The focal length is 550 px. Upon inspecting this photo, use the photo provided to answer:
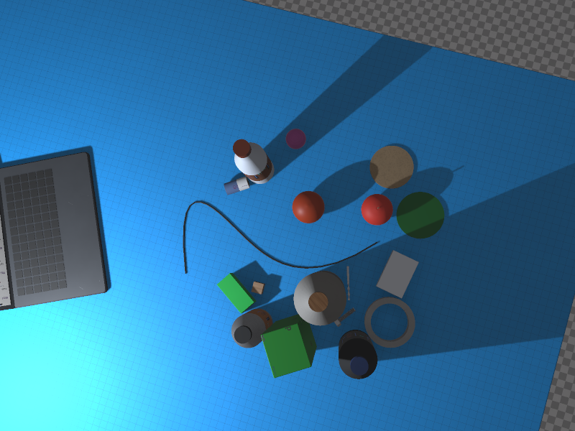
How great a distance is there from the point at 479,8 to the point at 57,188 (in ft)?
4.863

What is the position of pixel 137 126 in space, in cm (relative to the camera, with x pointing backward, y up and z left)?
(-121.8, 19.6, 33.1)

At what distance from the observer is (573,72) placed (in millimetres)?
1829

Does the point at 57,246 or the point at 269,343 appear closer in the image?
the point at 269,343

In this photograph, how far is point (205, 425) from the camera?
3.765ft

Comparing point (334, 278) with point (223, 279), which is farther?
point (223, 279)

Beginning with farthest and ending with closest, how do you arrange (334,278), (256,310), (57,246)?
(57,246) > (256,310) > (334,278)

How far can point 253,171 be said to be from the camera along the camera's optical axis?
1038 mm

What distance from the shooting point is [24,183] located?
3.994ft

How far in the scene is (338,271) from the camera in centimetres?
115.0

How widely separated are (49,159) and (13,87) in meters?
0.197

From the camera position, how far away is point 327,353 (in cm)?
113.7

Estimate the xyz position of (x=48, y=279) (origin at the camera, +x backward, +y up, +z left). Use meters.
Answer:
(-1.193, -0.139, 0.517)

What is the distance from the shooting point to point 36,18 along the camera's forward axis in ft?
4.145

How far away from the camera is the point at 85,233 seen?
1.195 meters

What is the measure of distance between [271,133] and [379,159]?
0.780 ft

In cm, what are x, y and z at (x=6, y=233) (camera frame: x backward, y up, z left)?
(-121.2, -4.0, 61.8)

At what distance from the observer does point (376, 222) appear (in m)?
1.105

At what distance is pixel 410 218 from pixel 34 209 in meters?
0.813

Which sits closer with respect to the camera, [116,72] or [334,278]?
[334,278]

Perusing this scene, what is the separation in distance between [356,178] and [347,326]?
0.309 meters

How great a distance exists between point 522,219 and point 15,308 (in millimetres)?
1095

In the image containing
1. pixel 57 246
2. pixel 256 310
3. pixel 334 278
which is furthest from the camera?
pixel 57 246
